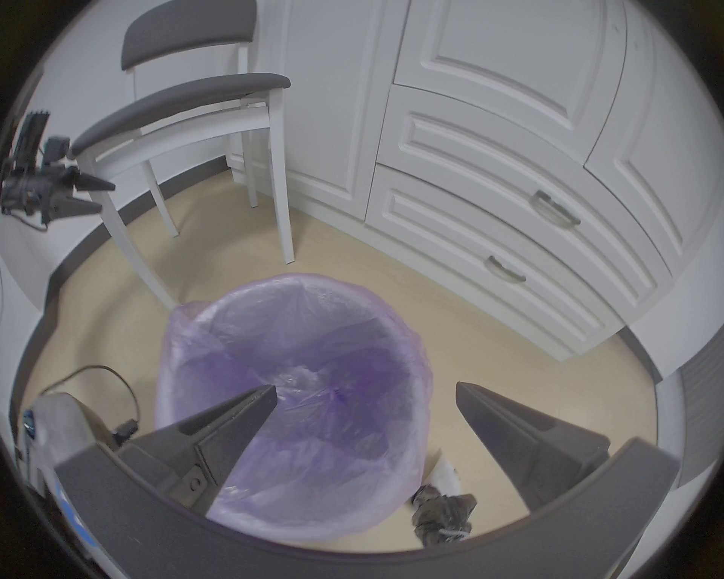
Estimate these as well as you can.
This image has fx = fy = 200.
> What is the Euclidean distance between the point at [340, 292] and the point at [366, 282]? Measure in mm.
~321 millimeters
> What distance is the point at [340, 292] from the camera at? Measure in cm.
~21.5 centimeters
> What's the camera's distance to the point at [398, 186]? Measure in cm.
~43.7 centimeters
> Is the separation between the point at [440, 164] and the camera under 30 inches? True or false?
true
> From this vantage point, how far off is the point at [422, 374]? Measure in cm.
~16.4 centimeters
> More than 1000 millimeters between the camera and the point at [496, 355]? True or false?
false
